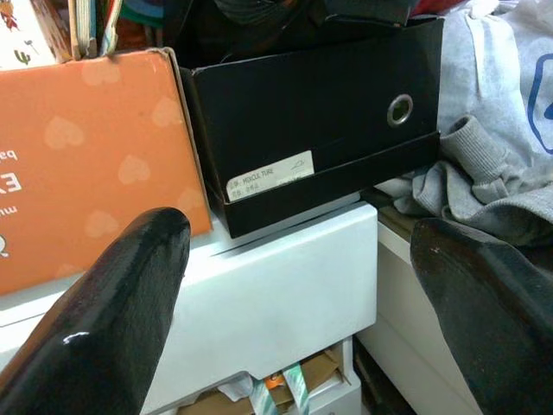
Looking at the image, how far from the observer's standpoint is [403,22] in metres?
0.223

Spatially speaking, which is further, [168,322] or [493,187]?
[493,187]

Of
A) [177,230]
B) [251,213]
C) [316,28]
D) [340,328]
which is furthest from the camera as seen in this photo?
[340,328]

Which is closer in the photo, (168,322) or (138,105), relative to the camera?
(168,322)

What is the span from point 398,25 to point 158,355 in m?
0.233

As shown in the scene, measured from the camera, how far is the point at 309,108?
9.65 inches

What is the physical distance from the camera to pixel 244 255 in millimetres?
295

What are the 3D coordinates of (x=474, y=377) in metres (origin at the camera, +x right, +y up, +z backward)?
(0.041, -0.036, -0.072)

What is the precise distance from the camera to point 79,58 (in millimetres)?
205

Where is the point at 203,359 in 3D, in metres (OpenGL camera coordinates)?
(-0.066, -0.139, -0.316)

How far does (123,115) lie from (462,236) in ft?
0.684

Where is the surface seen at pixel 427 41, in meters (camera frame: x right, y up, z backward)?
(0.114, 0.124, -0.263)

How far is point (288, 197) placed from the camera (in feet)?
0.889

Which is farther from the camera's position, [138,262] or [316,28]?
[316,28]

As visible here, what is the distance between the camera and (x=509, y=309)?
6.2 centimetres

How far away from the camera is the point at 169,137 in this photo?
0.236 m

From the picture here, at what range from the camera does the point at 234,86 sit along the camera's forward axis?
8.61 inches

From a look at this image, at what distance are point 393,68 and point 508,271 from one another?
228 millimetres

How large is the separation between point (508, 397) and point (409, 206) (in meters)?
0.286

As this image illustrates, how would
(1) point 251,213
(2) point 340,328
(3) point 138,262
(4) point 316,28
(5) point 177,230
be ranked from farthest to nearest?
1. (2) point 340,328
2. (1) point 251,213
3. (4) point 316,28
4. (5) point 177,230
5. (3) point 138,262

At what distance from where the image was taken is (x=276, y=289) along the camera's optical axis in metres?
0.315

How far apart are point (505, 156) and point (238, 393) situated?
353 mm

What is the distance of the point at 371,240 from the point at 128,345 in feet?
0.978
